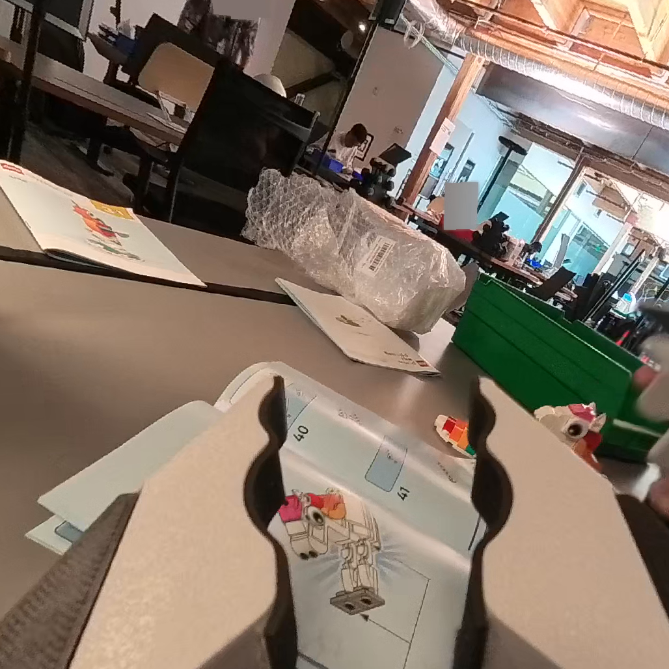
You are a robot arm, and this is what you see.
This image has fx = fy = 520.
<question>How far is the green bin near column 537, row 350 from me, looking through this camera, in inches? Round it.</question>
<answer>24 inches</answer>
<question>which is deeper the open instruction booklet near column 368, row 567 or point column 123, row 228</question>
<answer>Point column 123, row 228</answer>
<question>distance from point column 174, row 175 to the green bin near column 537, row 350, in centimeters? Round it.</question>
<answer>181 centimeters</answer>
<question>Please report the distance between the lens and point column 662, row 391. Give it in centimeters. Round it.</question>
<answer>27 centimeters</answer>
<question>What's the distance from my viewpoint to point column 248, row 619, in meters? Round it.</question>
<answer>0.07 meters</answer>
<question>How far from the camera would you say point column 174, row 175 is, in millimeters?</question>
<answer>2134 millimeters</answer>
